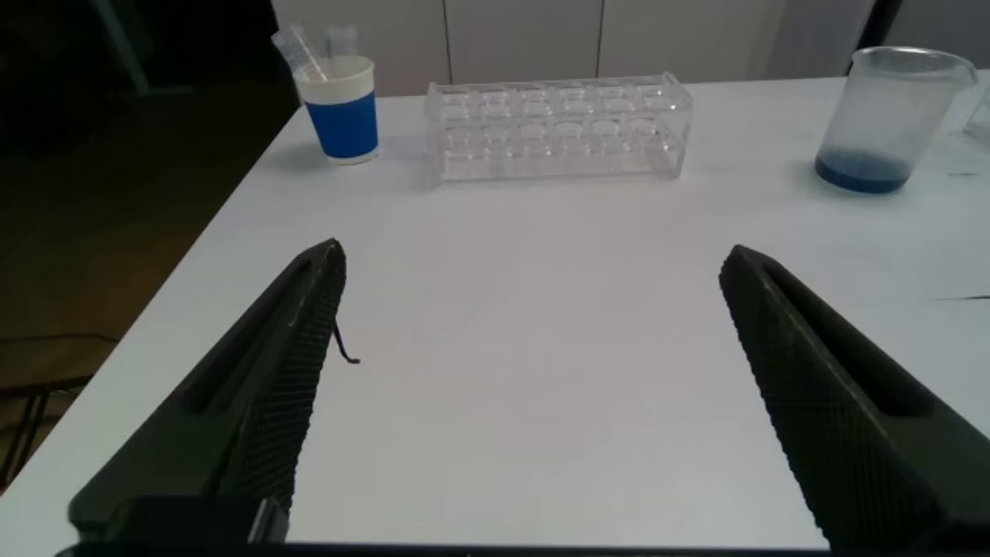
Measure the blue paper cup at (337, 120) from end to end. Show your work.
Real size ~ 10.5 cm
Opposite edges: (334, 58), (340, 163)
Apparent size = sqrt((340 - 334)**2 + (163 - 58)**2) = 105 px
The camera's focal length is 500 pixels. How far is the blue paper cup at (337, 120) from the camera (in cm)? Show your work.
Depth = focal length * real size / apparent size = 500 * 10.5 / 105 = 50.0 cm
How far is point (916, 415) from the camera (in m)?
0.07
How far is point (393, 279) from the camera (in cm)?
38.2
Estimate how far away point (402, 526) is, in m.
0.24
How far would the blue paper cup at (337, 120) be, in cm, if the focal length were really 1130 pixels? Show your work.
Depth = focal length * real size / apparent size = 1130 * 10.5 / 105 = 113.0 cm
